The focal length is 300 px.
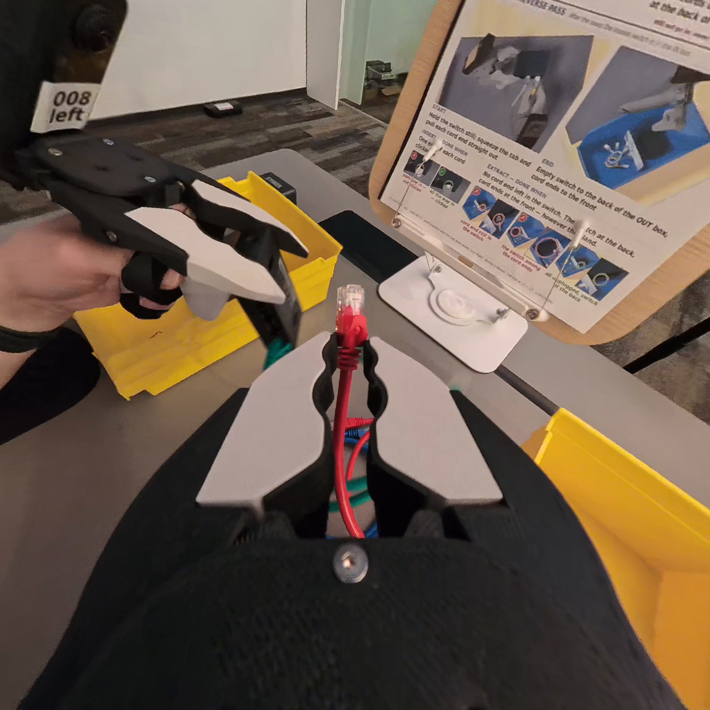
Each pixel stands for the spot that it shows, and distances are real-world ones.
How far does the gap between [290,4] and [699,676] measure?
3853 millimetres

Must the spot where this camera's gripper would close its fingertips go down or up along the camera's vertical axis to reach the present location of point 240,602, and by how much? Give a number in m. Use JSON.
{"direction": "down", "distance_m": 0.045}

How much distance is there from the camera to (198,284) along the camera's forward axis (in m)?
0.186

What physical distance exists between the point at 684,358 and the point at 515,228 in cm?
200.5

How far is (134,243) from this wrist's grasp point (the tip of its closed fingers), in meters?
0.126

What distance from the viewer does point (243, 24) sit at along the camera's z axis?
89.66 inches

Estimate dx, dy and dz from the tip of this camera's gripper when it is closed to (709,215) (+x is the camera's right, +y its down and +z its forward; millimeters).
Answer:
(281, -103, 90)

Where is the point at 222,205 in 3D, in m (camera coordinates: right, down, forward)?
(-0.094, -0.106, 0.210)

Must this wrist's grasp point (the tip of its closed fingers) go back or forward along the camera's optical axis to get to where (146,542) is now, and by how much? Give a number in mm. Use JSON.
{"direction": "back", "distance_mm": 89}

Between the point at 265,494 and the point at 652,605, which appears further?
the point at 652,605

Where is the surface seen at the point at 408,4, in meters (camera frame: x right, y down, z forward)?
(0.557, -3.683, 3.128)

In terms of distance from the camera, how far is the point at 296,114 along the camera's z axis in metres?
2.665

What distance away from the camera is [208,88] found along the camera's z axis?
2369 millimetres

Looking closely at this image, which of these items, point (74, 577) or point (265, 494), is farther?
point (74, 577)

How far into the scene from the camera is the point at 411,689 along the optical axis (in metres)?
0.038

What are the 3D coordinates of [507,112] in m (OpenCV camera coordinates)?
(0.147, -0.234, 0.287)

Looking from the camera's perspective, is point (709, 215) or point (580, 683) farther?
point (709, 215)

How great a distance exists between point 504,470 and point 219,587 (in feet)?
0.202

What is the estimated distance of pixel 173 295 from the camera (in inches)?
7.62

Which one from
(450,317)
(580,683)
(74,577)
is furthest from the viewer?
(450,317)

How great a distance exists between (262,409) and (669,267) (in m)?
0.357

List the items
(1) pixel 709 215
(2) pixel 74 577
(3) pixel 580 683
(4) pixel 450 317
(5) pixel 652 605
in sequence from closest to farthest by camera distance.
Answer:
(3) pixel 580 683, (1) pixel 709 215, (2) pixel 74 577, (5) pixel 652 605, (4) pixel 450 317

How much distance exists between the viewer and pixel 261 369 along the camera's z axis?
390mm

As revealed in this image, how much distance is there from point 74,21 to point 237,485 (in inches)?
8.31

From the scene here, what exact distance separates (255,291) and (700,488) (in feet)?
1.919

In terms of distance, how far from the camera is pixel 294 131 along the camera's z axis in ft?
8.115

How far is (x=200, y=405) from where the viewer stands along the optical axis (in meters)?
0.354
